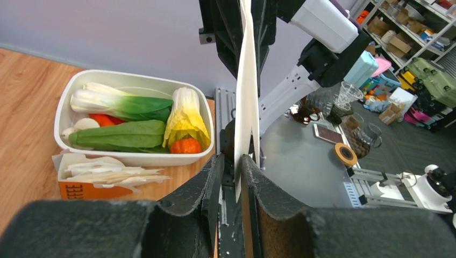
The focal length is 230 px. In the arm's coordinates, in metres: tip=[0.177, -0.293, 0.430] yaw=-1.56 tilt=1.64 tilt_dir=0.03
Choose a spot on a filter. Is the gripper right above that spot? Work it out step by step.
Filter: pixel (246, 97)
Where the gripper would land: (230, 158)
Offset right in the picture ≈ 0.001 m
Offset up in the picture ≈ 0.029 m
Picture right, in the arm's axes = (cos(yaw), sin(yaw)) = (cos(-1.56), sin(-1.56)) = (0.011, -1.000)
Picture up, in the arm's axes = (-sin(yaw), cos(yaw)) = (1.000, 0.011)
Move = offset right · picture right + offset up · picture up = 0.001 · (0.011, -1.000) + 0.029 · (1.000, 0.011) = (0.029, -0.001) m
New position = tip + move = (0.177, -0.293) + (0.029, -0.001) = (0.206, -0.294) m
Distance to move = √(0.029² + (-0.001)²) = 0.029 m
Lined up (within 0.02 m)? 0.029 ≥ 0.02, so no
